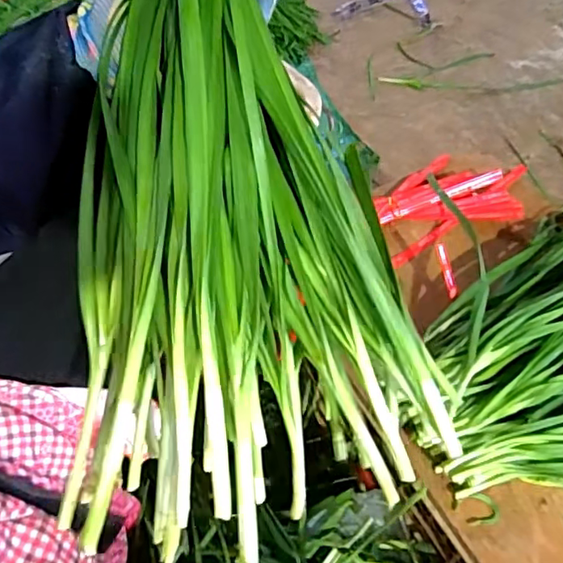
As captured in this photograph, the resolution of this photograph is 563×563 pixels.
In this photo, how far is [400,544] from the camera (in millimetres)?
593

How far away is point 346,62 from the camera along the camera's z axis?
1.334 meters

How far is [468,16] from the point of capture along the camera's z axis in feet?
4.807

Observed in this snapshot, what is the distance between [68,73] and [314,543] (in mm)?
487

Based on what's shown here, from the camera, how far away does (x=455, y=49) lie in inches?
54.09

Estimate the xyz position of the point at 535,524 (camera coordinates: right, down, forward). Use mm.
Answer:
(210, 199, 492)

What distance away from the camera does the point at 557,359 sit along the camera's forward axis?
0.519m

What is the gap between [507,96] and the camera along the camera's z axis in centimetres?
127.9

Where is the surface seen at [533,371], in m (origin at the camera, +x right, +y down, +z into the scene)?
(0.223, 0.076, 0.512)

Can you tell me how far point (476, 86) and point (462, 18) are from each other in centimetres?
30.3

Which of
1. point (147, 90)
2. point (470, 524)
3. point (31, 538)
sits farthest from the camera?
point (470, 524)

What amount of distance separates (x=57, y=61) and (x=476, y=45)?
4.511 feet

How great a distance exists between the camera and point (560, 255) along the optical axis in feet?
1.932

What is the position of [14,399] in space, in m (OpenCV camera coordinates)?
(-0.210, 0.088, 0.413)

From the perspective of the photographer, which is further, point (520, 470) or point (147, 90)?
point (520, 470)

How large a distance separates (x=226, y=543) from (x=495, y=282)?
39.0 cm

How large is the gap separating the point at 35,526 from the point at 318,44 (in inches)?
49.95

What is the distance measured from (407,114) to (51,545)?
1.129 m

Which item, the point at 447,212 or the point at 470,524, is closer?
the point at 470,524

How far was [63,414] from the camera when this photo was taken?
0.433 meters

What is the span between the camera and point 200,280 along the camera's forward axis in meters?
0.238

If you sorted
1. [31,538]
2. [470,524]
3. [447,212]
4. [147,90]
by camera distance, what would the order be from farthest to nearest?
[447,212]
[470,524]
[31,538]
[147,90]
